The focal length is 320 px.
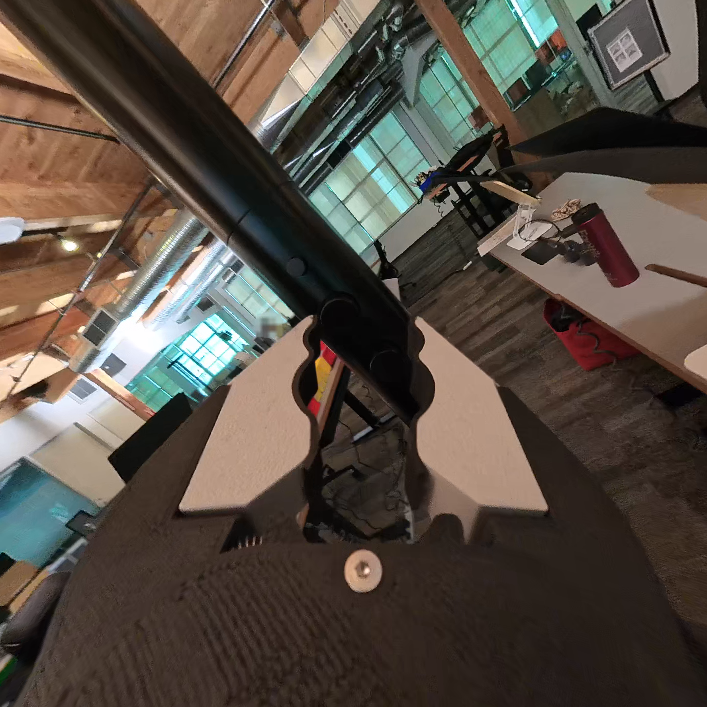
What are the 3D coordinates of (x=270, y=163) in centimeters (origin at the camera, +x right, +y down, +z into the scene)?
(-4.0, -9.2, 15.5)

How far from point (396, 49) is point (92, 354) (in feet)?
20.497

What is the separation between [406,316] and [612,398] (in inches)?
65.74

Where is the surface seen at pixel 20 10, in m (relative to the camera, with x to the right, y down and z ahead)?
(-0.135, -0.139, 0.131)

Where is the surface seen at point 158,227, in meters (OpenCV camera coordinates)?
(-2.781, -1.817, 4.650)

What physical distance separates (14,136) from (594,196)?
3849 millimetres

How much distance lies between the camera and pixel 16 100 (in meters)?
2.258

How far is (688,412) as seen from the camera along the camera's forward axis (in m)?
1.135

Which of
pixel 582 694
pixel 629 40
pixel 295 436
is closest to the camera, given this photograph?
pixel 582 694

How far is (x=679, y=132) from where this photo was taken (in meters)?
0.227

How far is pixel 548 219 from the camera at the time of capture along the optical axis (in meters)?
1.488

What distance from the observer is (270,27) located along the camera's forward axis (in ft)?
11.242

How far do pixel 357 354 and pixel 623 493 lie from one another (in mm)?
1427

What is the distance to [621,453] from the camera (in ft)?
3.957

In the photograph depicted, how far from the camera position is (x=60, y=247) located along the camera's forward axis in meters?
3.833

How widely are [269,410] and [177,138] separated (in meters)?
0.136

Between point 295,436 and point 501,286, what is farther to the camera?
point 501,286

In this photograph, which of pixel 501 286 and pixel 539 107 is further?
pixel 539 107

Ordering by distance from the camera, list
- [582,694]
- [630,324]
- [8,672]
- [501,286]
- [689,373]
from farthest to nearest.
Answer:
[501,286] → [8,672] → [630,324] → [689,373] → [582,694]

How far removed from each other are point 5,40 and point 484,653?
293.9 cm

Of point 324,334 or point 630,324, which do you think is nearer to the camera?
point 324,334

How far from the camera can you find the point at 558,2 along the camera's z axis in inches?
142.04

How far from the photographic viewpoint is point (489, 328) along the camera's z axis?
2.598 metres
